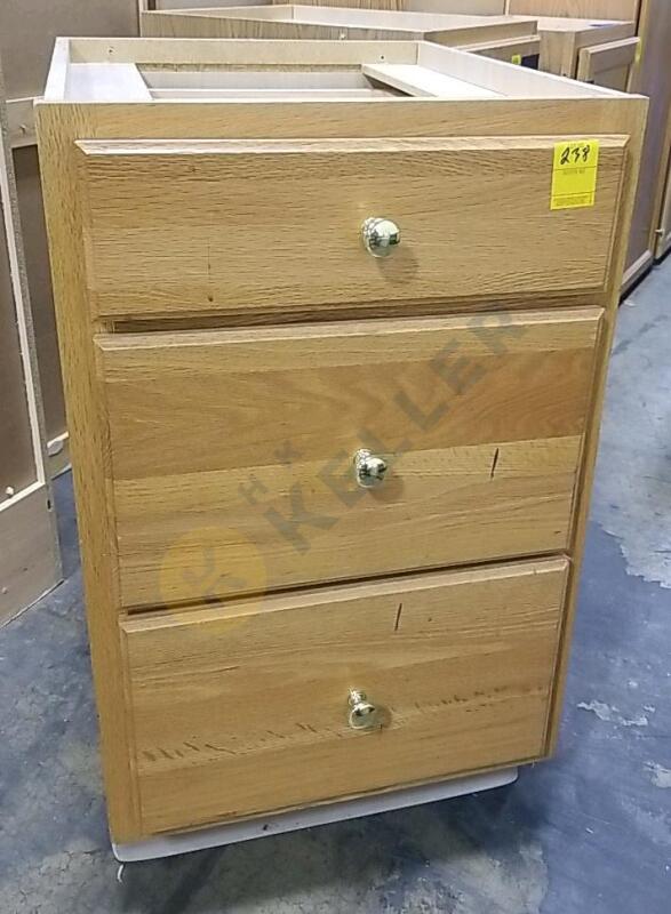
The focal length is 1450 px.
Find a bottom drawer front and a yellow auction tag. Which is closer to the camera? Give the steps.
Bottom drawer front: at (304, 672), depth ≈ 126.8 cm
Yellow auction tag: at (574, 174), depth ≈ 114.6 cm
Depths: 114.6 < 126.8
Closer to the camera: yellow auction tag
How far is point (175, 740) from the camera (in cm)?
125.6
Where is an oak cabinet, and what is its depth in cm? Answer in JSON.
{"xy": [329, 405], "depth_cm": 117.1}
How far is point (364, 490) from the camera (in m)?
1.214
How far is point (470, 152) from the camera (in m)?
1.117
